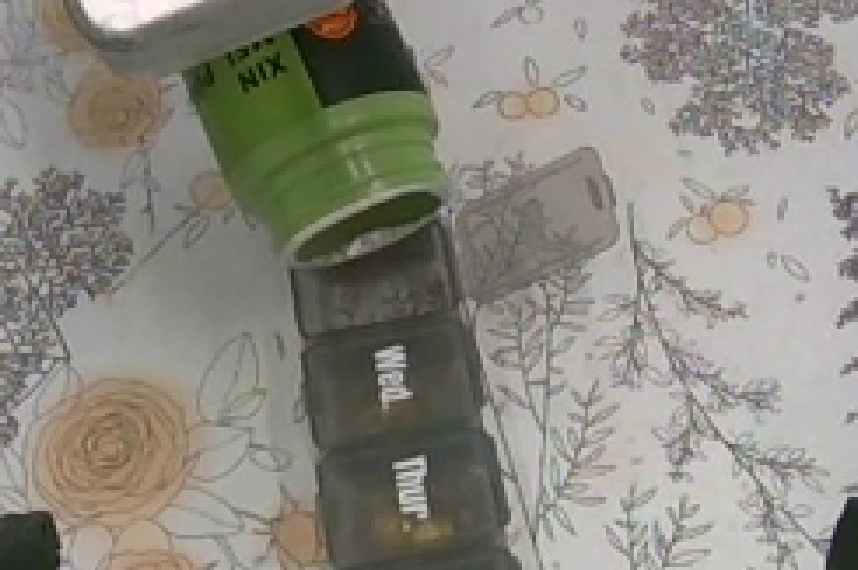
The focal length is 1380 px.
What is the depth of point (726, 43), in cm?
37.8
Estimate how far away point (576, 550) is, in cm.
31.2
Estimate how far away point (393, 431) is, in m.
0.305
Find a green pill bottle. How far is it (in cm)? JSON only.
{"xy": [320, 113], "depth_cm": 28.7}
